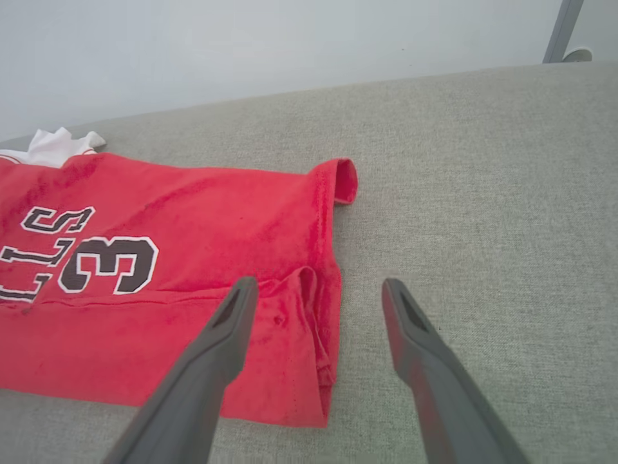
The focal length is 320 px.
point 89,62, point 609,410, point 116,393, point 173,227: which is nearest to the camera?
point 609,410

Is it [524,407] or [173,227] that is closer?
[524,407]

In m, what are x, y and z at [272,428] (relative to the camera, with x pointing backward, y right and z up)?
(-0.166, -0.019, -0.103)

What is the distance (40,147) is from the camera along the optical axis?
32.2 centimetres

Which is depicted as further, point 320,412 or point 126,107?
point 126,107

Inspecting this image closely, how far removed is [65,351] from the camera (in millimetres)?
197

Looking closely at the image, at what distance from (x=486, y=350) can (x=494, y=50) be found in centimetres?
45.5

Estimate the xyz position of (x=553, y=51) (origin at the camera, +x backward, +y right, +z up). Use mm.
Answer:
(-444, 359, 266)

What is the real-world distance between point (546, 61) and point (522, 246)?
16.98 inches

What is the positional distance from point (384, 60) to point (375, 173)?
1.013 ft

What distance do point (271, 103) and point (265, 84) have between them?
195mm

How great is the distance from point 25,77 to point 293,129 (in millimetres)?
565

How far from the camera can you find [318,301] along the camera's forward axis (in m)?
0.184

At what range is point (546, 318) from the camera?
0.538ft

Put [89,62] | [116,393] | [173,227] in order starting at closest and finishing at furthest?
[116,393] → [173,227] → [89,62]

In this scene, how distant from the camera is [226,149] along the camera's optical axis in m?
0.303

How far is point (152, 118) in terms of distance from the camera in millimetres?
392

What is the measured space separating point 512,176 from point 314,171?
141 millimetres

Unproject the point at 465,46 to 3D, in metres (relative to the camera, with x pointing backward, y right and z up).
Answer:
(-0.436, 0.221, 0.262)

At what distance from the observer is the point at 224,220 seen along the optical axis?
0.746 feet

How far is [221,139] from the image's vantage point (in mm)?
318

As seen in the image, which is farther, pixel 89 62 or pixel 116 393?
pixel 89 62

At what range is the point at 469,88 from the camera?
29.0 cm
